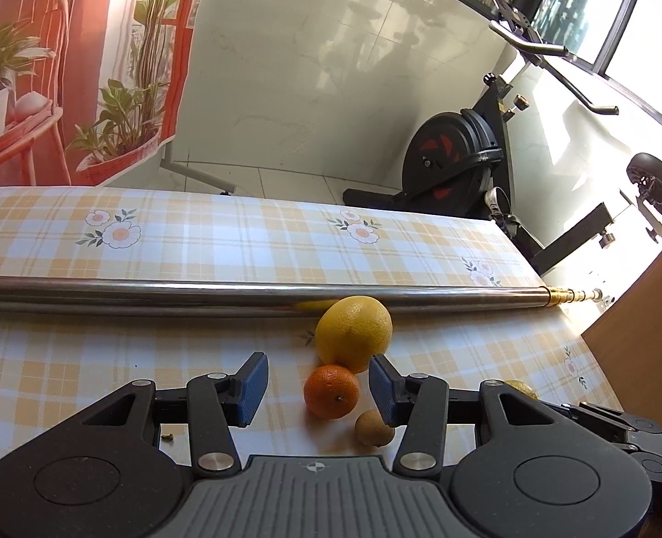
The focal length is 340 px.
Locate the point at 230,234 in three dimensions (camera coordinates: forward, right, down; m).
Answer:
(0.330, -0.099, -0.035)

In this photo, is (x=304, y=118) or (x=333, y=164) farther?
(x=333, y=164)

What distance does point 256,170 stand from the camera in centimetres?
136.4

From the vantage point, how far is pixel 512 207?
964 mm

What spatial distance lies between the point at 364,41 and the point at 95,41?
0.968 metres

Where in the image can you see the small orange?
(331, 391)

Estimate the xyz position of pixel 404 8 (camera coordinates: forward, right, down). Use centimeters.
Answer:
(102.1, 29.7, -101.0)

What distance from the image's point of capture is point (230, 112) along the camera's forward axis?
114.7cm

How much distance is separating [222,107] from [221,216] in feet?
3.243

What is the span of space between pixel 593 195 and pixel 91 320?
1312mm

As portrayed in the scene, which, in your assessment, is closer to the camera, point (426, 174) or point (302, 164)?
point (426, 174)

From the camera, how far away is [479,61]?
4.096 feet

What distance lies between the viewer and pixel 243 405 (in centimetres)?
9.8

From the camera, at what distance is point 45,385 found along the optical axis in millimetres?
160

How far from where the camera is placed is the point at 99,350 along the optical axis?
0.197 m

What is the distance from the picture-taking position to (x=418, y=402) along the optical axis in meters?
0.088

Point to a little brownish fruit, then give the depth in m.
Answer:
(372, 428), 0.211 m

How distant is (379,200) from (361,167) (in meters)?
0.202

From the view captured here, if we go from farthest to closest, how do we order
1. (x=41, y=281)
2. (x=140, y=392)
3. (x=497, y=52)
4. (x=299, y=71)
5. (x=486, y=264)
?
(x=497, y=52) → (x=299, y=71) → (x=486, y=264) → (x=41, y=281) → (x=140, y=392)
